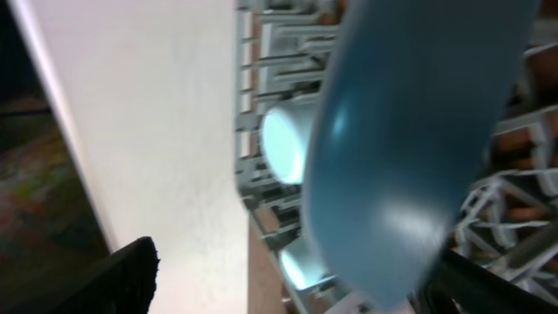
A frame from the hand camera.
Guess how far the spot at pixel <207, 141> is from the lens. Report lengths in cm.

65.8 cm.

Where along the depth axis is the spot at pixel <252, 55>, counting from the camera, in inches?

16.0 in.

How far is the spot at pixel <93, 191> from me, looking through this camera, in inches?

23.7 in.

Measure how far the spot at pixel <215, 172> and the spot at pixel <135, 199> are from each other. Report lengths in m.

0.194 m.

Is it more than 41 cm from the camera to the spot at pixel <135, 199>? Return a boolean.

True

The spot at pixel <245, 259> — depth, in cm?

96.1 cm.

